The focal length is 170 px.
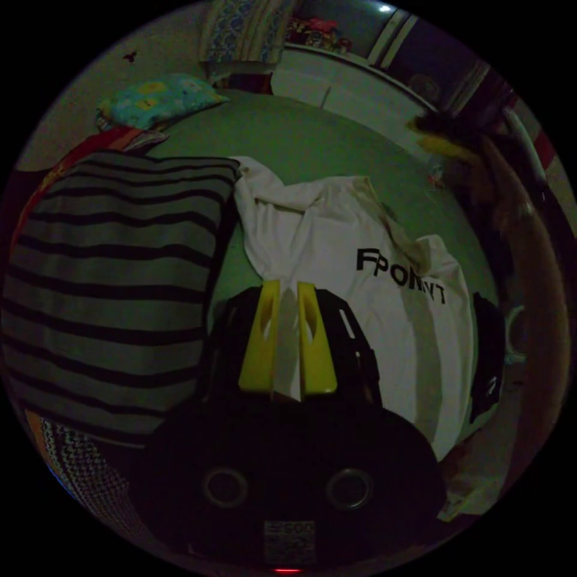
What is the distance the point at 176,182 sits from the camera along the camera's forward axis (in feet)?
0.808

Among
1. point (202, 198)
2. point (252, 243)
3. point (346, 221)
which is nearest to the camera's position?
point (202, 198)

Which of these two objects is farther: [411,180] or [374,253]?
[411,180]

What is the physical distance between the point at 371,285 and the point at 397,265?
0.500 ft

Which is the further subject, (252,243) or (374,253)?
(374,253)

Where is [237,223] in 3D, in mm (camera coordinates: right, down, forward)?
(-134, -176, 381)

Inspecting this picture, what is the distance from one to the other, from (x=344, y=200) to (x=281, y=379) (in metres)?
0.516

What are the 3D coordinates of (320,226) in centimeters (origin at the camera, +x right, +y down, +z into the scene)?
(7.4, -18.4, 42.9)

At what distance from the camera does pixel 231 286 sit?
1.124 feet

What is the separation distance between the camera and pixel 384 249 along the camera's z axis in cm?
47.7

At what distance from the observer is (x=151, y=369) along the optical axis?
16.6cm

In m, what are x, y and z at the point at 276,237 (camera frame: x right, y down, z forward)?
(-0.036, -0.134, 0.382)

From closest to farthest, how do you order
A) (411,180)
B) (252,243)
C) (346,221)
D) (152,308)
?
(152,308) → (252,243) → (346,221) → (411,180)

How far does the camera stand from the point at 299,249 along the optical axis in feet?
1.294

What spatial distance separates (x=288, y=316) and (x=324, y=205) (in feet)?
1.074

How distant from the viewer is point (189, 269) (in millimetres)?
220

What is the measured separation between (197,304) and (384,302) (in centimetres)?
44.1

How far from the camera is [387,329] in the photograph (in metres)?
0.406

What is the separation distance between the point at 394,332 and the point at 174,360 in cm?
49.4

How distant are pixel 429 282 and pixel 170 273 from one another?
2.415ft

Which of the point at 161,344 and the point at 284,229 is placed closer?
the point at 161,344

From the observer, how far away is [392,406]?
34.5 centimetres

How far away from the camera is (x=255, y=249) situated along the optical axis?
0.351 metres
